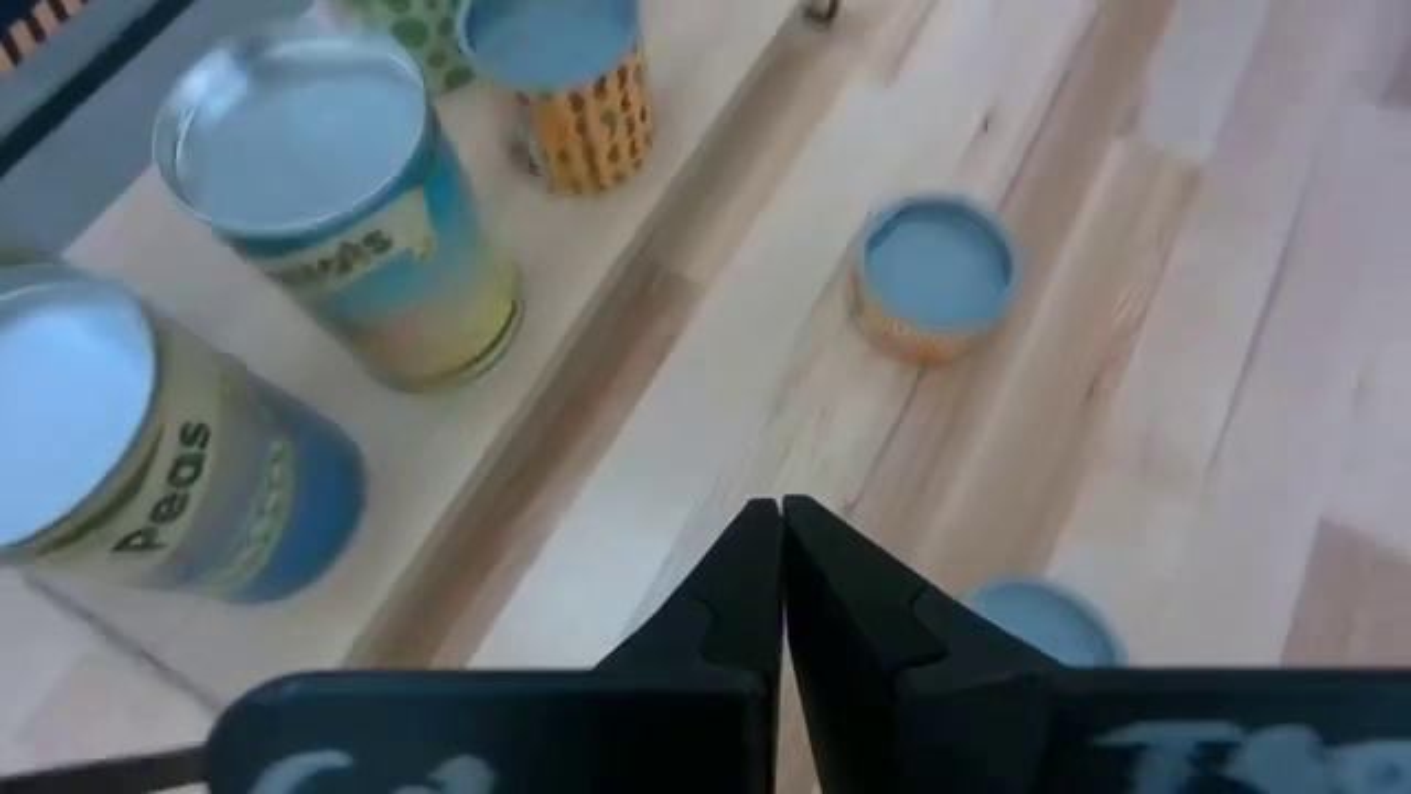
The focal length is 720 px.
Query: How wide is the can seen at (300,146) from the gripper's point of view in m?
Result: 0.061
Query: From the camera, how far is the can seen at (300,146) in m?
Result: 0.177
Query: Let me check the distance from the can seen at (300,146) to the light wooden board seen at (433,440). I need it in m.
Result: 0.107
